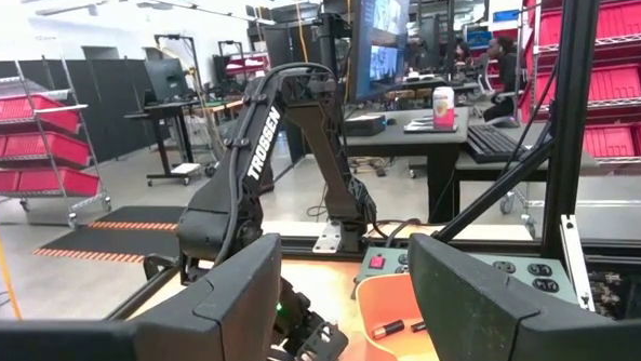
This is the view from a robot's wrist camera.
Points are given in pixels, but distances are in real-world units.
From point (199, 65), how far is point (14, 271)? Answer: ~366.5 cm
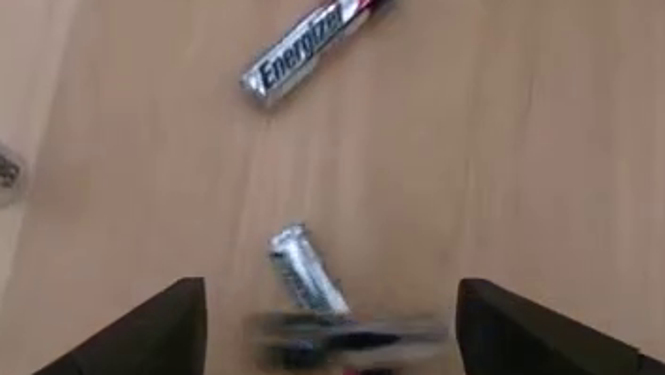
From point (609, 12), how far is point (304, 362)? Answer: ~10.9 cm
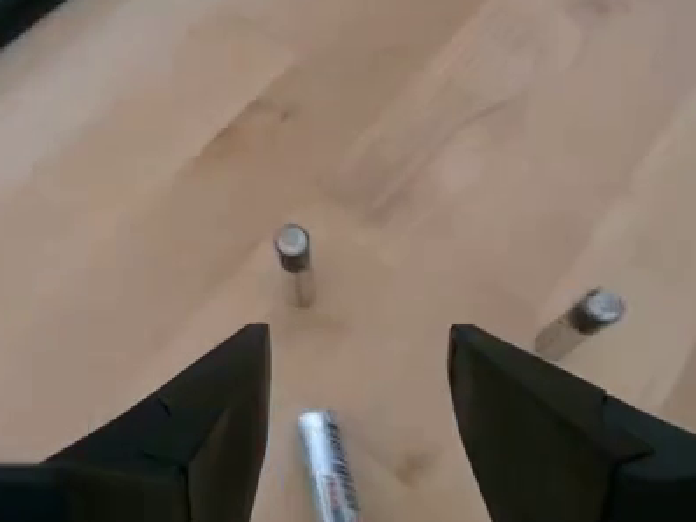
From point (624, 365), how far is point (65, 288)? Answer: ~20.6 cm
